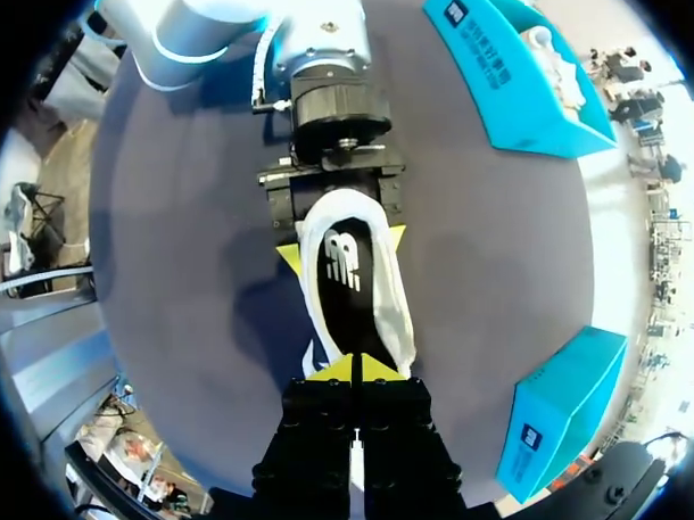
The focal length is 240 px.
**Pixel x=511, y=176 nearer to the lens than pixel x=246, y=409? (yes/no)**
No

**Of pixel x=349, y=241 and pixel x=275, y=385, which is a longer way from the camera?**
Pixel x=275, y=385

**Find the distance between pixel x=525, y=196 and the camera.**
30 cm

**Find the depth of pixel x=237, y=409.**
25 cm

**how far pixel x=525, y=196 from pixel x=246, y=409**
52 cm

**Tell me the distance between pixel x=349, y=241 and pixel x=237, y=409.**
26 cm

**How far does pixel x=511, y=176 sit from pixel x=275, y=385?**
45 cm

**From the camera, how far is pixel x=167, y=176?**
23 cm

